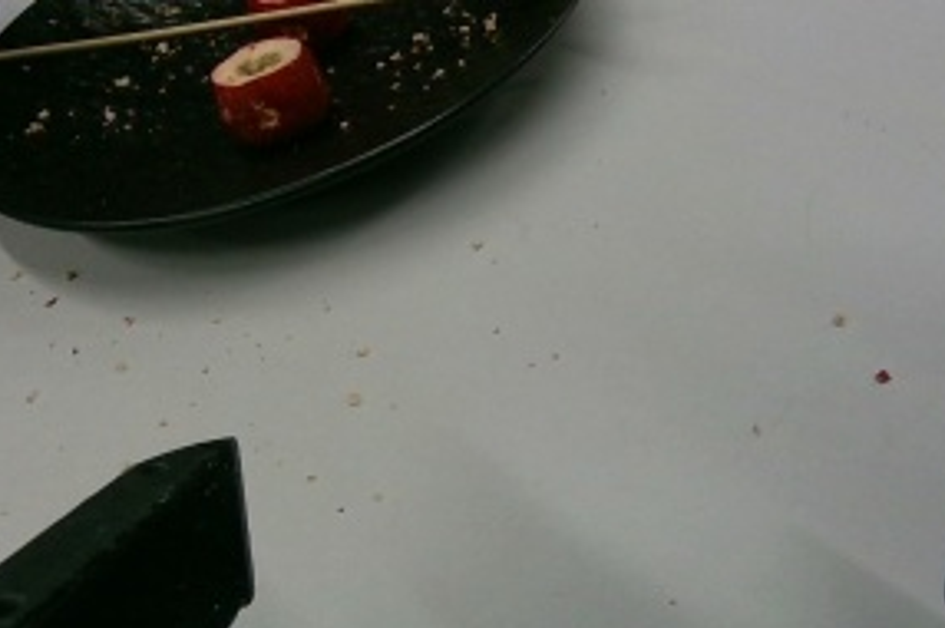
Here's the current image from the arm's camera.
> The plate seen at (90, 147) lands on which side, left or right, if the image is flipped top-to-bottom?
left
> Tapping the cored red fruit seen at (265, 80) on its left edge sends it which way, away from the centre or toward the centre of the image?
toward the centre
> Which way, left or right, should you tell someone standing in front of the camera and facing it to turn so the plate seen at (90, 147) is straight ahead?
right
